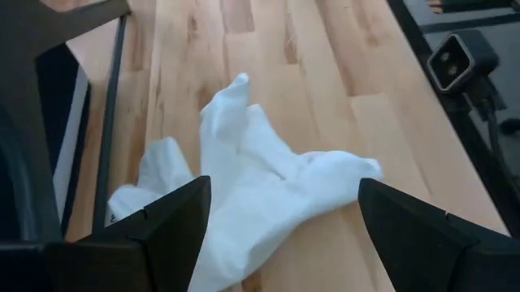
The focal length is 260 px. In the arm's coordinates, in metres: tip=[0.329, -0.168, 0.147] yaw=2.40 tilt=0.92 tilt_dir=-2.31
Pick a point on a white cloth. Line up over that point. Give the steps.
White cloth: pixel (261, 191)
Spot straight below the gripper: (276, 249)
Offset right in the image ≈ -0.012 m
Offset up in the image ≈ 0.044 m
Image right, in the arm's axes = (cos(yaw), sin(yaw)) = (cos(2.40), sin(2.40)) = (-0.737, 0.675)
Image up, in the arm's axes = (-sin(yaw), cos(yaw)) = (-0.675, -0.737)
Move = offset right * image right + offset up * image up = -0.012 * (-0.737, 0.675) + 0.044 * (-0.675, -0.737) = (-0.021, -0.041) m
New position = tip + move = (0.329, -0.168) + (-0.021, -0.041) = (0.308, -0.209) m
Length of the move = sqrt((-0.021)^2 + (-0.041)^2) = 0.046 m
Lined up before the move (within 0.02 m)? 0.046 >= 0.02, so no
